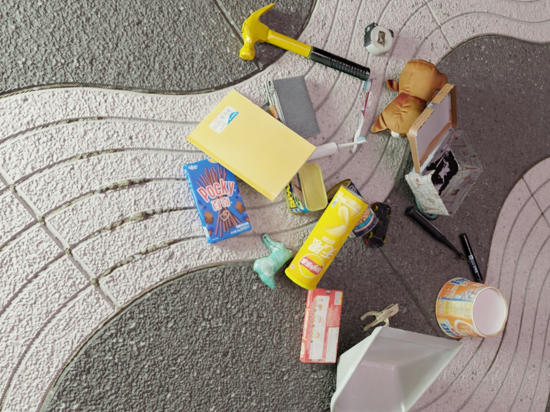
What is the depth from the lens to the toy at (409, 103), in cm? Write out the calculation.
Opposite edges: (429, 61), (374, 133)
Real size parallel to the image plane: about 20.9 cm
Size in the image = sqrt((429 - 374)^2 + (133 - 61)^2) = 91 px
Focal length: about 530 px
Depth = focal length * real size / size in the image = 530 * 20.9 / 91 = 121.7 cm
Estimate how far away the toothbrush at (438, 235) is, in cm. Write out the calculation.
Opposite edges: (407, 207), (463, 259)
Real size parallel to the image plane: about 18.8 cm
Size in the image = sqrt((463 - 407)^2 + (259 - 207)^2) = 76 px
Depth = focal length * real size / size in the image = 530 * 18.8 / 76 = 131.1 cm
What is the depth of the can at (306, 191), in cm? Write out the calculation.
Opposite edges: (304, 164), (314, 211)
Real size parallel to the image plane: about 9.9 cm
Size in the image = sqrt((314 - 304)^2 + (211 - 164)^2) = 48 px
Depth = focal length * real size / size in the image = 530 * 9.9 / 48 = 109.3 cm
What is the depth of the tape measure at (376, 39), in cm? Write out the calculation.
Opposite edges: (375, 22), (375, 55)
Real size parallel to the image plane: about 7.7 cm
Size in the image = 55 - 22 = 33 px
Depth = focal length * real size / size in the image = 530 * 7.7 / 33 = 123.7 cm
